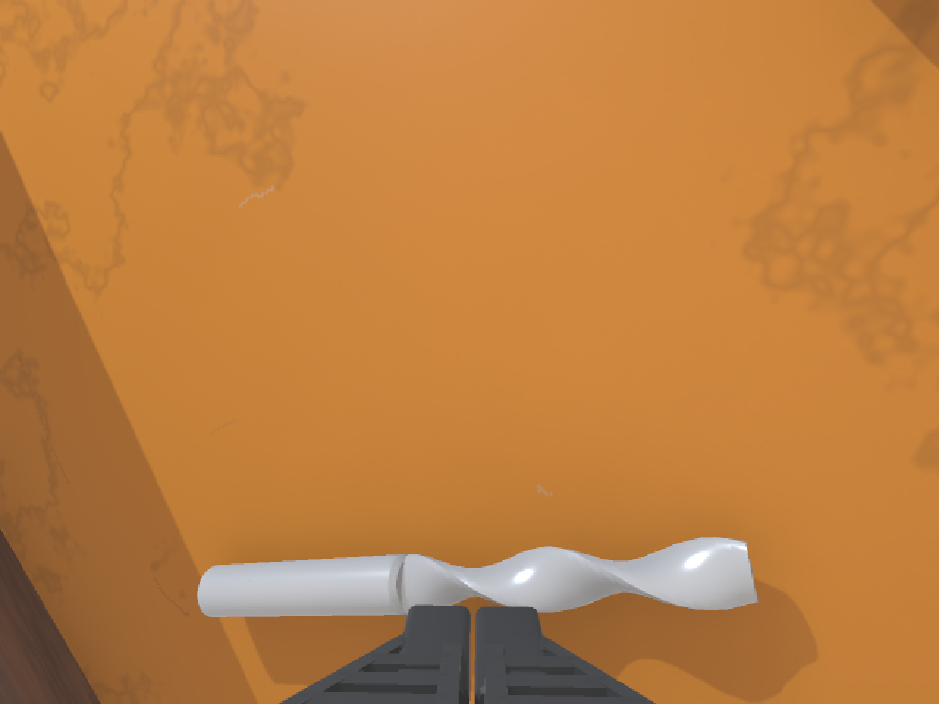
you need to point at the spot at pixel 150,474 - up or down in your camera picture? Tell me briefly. It has to go up to point at the spot at pixel 150,474.
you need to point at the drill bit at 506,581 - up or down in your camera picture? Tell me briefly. It has to go up to point at the drill bit at 506,581.
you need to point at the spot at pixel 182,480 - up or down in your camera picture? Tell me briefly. It has to go up to point at the spot at pixel 182,480.
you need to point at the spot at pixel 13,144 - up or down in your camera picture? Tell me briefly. It has to go up to point at the spot at pixel 13,144.
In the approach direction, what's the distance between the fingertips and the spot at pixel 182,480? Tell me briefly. Around 0.041 m to go.
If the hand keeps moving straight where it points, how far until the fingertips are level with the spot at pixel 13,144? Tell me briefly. About 0.053 m.
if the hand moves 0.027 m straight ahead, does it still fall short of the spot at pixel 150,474 yep
